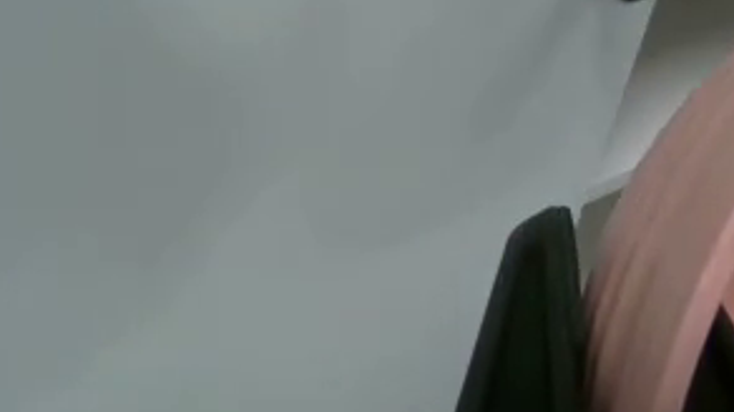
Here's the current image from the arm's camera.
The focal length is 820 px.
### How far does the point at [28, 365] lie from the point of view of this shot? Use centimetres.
approximately 30.7 centimeters

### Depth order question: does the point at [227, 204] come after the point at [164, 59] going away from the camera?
yes

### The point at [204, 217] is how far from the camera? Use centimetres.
approximately 30.1 centimeters

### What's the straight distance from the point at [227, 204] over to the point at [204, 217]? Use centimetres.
approximately 0.9 centimeters

